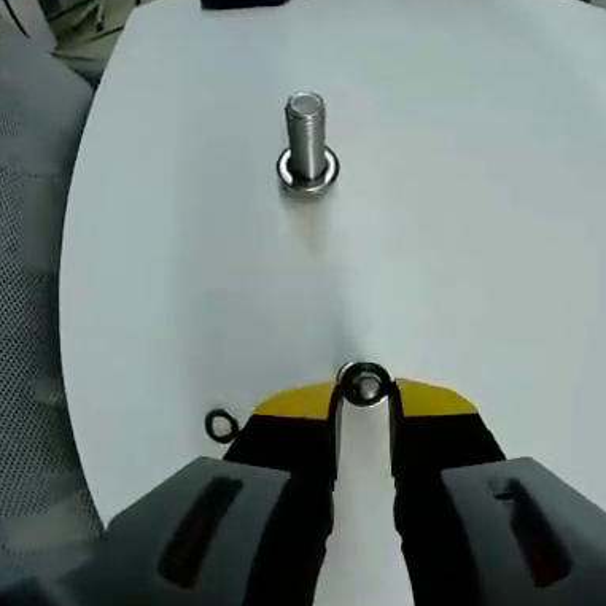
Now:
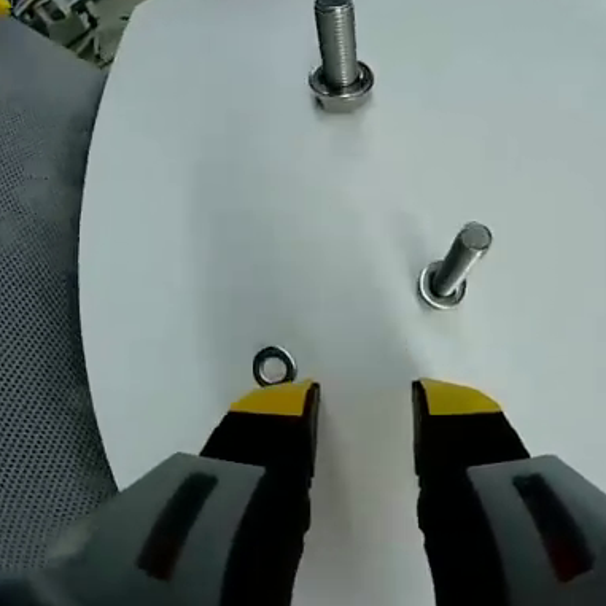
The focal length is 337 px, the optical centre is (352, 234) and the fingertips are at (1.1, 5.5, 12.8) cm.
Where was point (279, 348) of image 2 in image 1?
[226, 410]
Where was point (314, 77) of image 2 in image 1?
[282, 163]
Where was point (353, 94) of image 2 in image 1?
[318, 187]
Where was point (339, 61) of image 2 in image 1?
[307, 158]
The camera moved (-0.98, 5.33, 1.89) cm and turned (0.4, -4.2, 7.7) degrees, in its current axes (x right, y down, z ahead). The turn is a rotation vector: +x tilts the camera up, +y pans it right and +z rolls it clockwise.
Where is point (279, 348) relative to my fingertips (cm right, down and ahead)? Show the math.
Match in image 1: (226, 410)
Lens distortion: too large to triangulate
Depth by eye ≈ 13.5 cm
Right of the camera ≈ -3.1 cm
Down from the camera ≈ 4.8 cm
From the fingertips = (right, down, depth) − fingertips = (-3.1, 4.8, 13.5) − (1.1, 5.5, 12.8) = (-4.2, -0.7, 0.7) cm
Is that point where the fingertips would close? maybe
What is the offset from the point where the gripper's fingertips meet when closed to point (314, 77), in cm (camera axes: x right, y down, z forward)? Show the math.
Match in image 1: (282, 163)
Lens distortion: too large to triangulate
Depth by eye ≈ 17.8 cm
Right of the camera ≈ -2.2 cm
Down from the camera ≈ -9.1 cm
From the fingertips = (right, down, depth) − fingertips = (-2.2, -9.1, 17.8) − (1.1, 5.5, 12.8) = (-3.3, -14.6, 5.0) cm
Is that point where the fingertips would close? no
